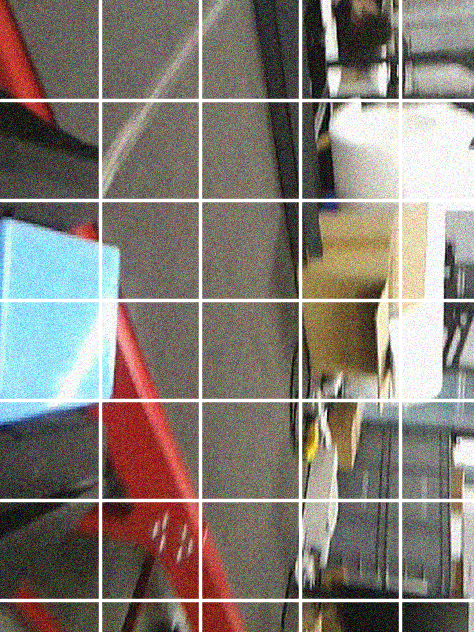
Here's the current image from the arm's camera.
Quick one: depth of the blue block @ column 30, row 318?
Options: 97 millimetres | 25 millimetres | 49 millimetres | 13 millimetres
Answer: 97 millimetres
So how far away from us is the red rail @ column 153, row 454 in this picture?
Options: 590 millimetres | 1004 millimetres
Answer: 1004 millimetres
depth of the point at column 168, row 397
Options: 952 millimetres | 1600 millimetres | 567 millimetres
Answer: 952 millimetres
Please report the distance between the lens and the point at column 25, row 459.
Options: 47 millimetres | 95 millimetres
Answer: 95 millimetres
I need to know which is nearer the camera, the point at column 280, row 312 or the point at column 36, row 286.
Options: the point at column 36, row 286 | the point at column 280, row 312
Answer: the point at column 36, row 286
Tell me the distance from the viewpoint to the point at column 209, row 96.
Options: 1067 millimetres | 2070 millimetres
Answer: 1067 millimetres
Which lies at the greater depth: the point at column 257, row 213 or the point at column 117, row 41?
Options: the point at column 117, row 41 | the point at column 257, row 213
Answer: the point at column 257, row 213
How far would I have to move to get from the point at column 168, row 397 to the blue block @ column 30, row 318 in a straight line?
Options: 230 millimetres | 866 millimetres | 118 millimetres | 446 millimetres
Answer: 866 millimetres
